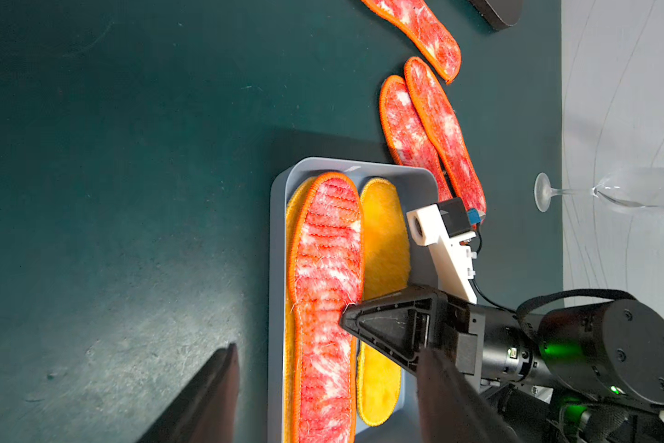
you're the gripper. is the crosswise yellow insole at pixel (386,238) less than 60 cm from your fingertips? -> yes
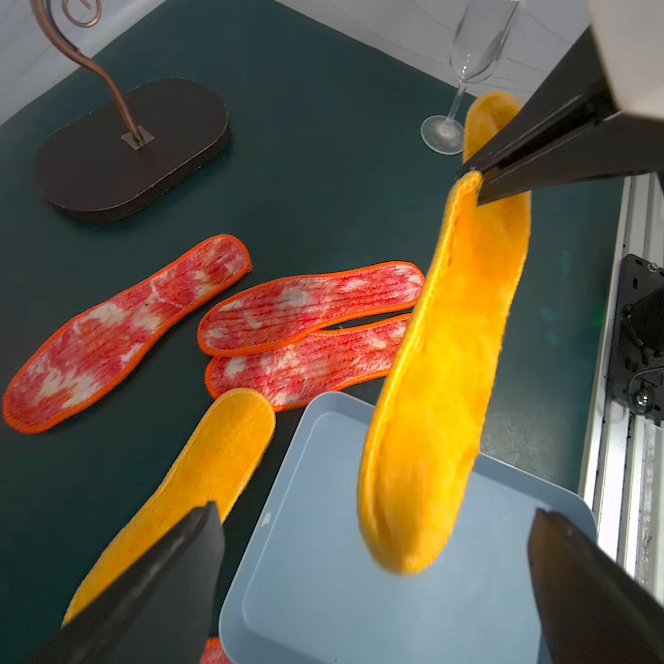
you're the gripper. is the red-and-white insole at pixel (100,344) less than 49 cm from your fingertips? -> yes
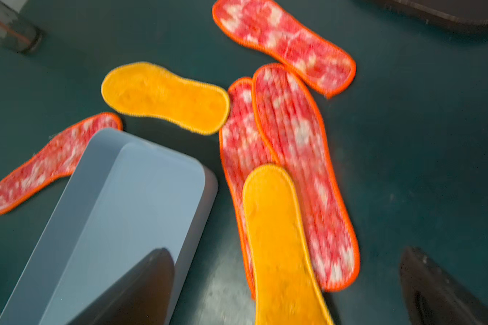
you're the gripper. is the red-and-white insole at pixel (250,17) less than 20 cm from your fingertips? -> no
